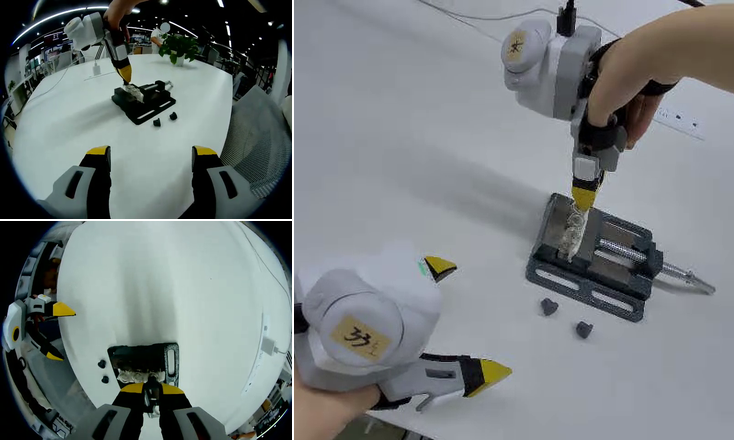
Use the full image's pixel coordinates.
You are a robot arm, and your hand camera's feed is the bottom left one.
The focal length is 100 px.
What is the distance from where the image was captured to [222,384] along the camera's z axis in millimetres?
185

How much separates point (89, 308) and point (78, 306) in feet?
0.133

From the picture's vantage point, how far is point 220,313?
0.142 meters

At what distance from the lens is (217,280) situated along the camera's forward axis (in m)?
0.126

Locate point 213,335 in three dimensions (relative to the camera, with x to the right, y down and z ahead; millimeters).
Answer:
(120, -2, 156)

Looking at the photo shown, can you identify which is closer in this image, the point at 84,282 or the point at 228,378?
the point at 84,282

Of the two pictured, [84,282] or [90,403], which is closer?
[84,282]

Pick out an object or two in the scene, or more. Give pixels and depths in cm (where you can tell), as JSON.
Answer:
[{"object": "small dark rubber stopper", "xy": [152, 392]}, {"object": "vials", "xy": [135, 376], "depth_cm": 13.2}]

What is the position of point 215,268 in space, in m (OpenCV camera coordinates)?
(0.124, -0.131, 0.118)

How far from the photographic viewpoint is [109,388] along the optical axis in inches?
8.81

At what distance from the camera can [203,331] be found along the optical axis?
0.156 meters

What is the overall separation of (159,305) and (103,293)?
11.0cm

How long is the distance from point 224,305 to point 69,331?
1.194 feet

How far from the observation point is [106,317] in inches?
6.66

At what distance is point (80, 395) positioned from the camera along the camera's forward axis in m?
0.926

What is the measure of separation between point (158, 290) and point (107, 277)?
4.07 inches

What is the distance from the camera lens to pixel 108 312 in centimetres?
16.6
